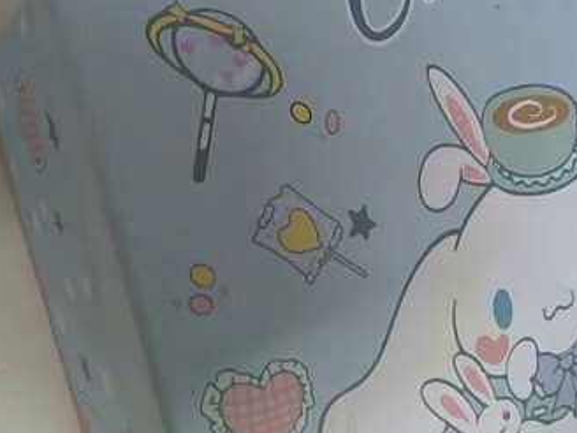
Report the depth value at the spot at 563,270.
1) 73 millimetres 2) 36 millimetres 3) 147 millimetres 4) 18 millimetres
3) 147 millimetres
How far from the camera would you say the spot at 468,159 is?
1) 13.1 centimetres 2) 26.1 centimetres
1) 13.1 centimetres
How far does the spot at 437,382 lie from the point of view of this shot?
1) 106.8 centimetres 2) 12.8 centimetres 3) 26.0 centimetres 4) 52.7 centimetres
2) 12.8 centimetres
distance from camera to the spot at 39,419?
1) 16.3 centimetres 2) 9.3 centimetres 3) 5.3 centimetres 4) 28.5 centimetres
1) 16.3 centimetres
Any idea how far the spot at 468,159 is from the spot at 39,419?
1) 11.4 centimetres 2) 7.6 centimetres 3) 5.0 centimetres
1) 11.4 centimetres
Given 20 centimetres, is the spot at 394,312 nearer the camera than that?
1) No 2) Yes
2) Yes
